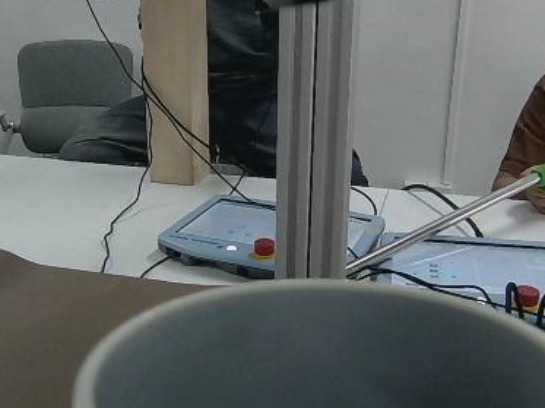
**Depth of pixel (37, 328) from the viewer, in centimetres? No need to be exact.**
60 cm

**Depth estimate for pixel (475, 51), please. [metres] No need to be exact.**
2.34 m

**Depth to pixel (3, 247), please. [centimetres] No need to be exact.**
103 cm

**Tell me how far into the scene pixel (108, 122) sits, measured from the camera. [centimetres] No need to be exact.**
153 cm

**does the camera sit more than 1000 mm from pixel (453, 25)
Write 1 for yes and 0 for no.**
1

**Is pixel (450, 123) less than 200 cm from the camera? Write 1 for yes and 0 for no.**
0

